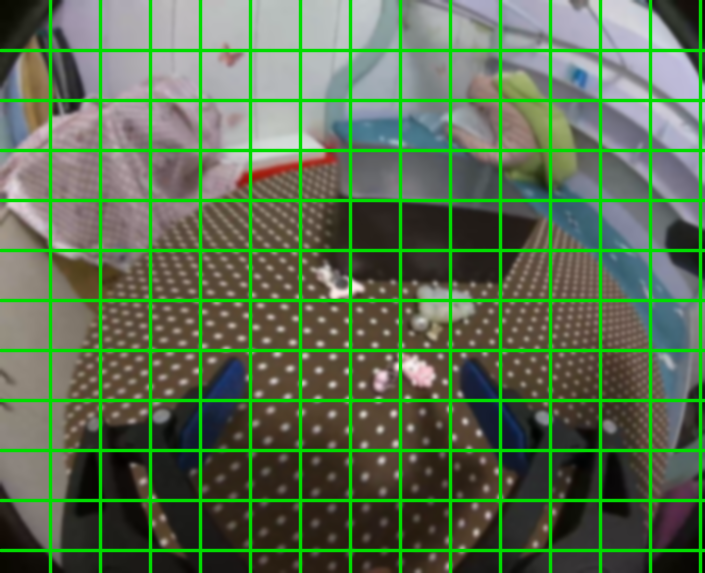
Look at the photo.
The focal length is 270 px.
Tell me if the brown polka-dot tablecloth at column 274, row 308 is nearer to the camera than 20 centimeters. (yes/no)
yes

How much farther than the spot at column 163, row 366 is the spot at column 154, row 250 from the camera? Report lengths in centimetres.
6.5

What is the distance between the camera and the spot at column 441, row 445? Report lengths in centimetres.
12.0

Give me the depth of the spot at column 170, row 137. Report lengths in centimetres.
58.6

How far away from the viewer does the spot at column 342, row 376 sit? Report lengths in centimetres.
14.5

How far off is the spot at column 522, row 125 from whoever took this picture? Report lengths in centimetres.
89.0

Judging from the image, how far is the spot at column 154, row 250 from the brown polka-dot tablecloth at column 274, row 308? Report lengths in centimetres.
14.2

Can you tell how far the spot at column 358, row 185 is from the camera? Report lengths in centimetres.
15.2

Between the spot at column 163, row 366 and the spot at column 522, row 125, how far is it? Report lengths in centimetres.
139.9

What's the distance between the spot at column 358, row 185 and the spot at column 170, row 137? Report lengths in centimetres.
79.8

